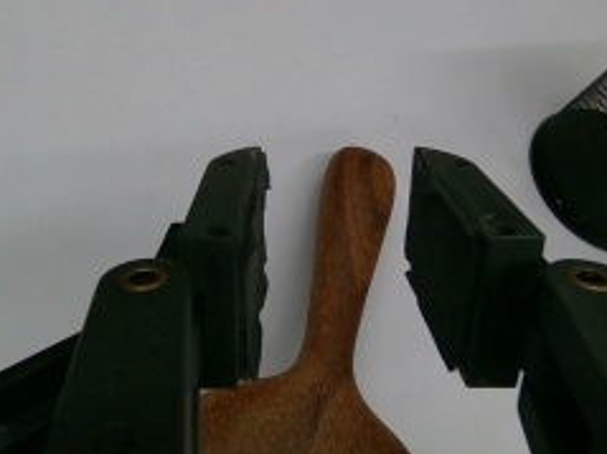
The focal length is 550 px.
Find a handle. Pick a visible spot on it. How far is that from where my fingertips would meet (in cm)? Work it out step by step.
Where the fingertips would meet: at (351, 205), depth ≈ 11.2 cm
Handle: at (359, 178), depth ≈ 22.2 cm
Ahead = object depth − fingertip depth = 22.2 − 11.2 = 11.0 cm
Right of the fingertips ≈ 1.3 cm
Down from the fingertips ≈ -0.9 cm
Total distance = √(ahead² + right² + down²) = √(11.0² + 1.3² + (-0.9)²) = 11.1 cm
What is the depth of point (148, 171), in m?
0.224
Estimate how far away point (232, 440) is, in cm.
15.1
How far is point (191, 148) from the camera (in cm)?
23.3
